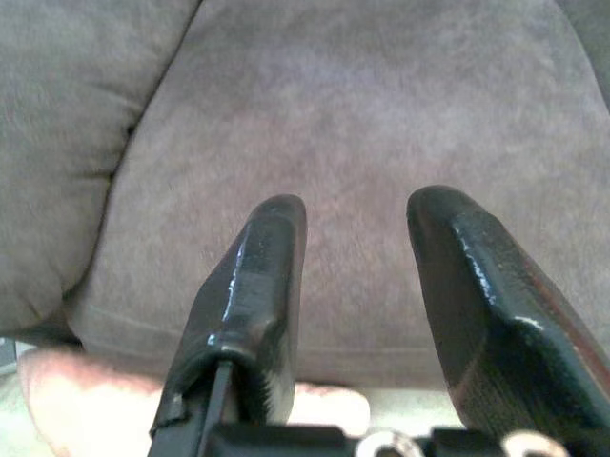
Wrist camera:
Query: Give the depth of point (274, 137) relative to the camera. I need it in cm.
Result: 36.4cm
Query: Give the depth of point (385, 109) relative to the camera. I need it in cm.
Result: 36.4cm
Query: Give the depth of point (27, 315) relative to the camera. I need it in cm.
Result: 30.3cm
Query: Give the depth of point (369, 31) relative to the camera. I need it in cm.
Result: 43.0cm
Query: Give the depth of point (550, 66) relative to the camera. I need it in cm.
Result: 38.5cm
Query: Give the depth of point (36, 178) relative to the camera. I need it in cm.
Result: 30.9cm
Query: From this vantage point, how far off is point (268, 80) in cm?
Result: 40.6cm
